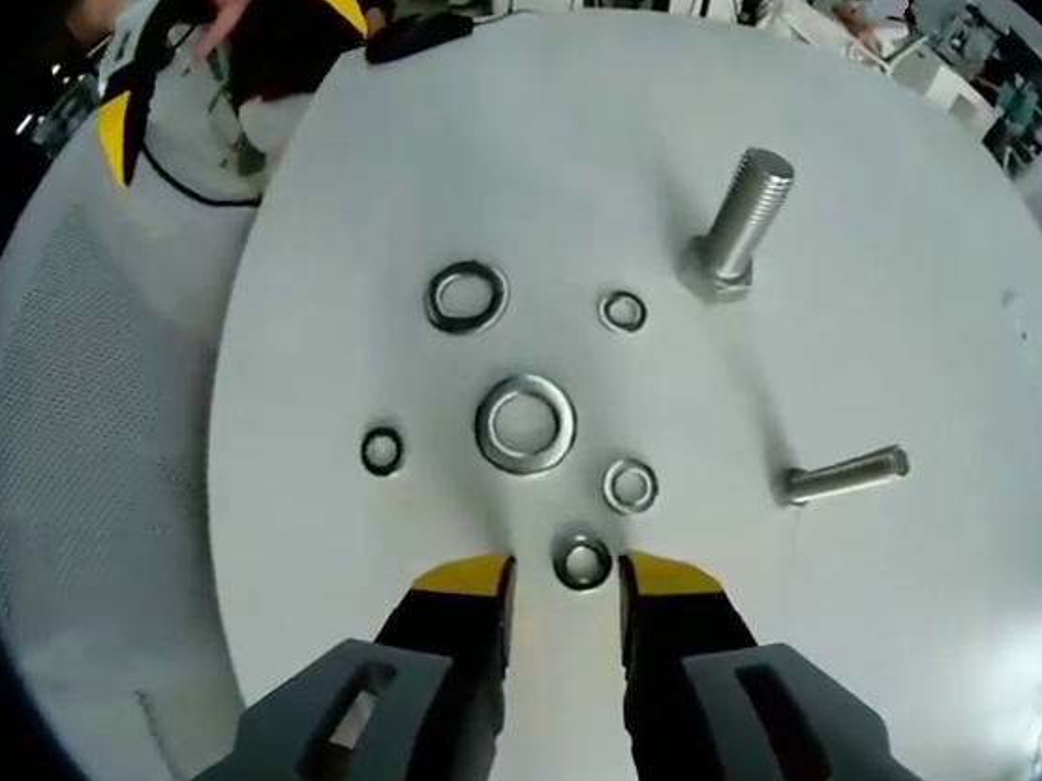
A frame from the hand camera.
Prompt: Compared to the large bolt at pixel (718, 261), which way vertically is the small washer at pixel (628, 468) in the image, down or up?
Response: Down

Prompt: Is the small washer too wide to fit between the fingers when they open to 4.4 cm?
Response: No

